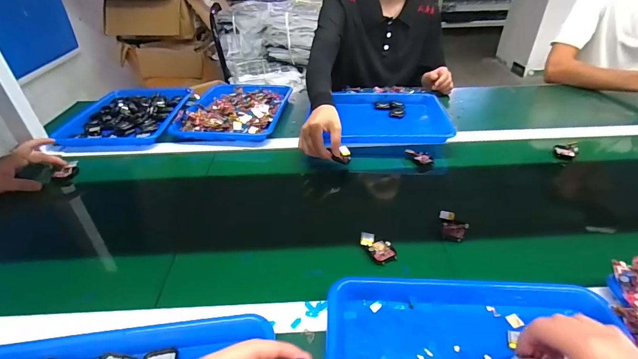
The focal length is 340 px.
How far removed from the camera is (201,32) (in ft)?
5.877

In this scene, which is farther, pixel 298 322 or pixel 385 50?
pixel 385 50

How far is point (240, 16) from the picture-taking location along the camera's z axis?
59.03 inches

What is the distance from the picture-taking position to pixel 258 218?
0.733 meters

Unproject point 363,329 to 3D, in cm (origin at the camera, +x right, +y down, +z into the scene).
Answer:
(5.3, 17.8, 40.1)

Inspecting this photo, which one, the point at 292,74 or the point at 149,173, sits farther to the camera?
the point at 292,74

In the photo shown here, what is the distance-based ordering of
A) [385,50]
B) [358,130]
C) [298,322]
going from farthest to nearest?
[385,50] → [358,130] → [298,322]

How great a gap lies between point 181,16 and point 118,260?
4.462ft

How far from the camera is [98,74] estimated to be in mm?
1755

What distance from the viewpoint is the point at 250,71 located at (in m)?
1.446

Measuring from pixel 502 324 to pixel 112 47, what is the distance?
6.663 ft

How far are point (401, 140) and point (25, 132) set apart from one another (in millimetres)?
792

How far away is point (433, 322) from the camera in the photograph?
0.408 meters

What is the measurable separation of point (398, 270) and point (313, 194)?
30.4 centimetres

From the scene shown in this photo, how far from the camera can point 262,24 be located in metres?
1.471

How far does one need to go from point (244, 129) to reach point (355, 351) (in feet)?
1.798

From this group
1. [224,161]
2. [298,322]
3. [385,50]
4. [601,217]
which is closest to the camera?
[298,322]

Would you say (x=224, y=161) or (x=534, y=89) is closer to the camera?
(x=224, y=161)

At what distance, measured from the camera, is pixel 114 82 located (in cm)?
182.0

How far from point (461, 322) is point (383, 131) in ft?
1.561

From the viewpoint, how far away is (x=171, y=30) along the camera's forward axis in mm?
1774

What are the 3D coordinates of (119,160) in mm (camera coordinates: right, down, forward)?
(-416, -40, 707)

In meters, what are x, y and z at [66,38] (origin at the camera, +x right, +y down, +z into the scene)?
(-1.163, -0.648, 1.558)
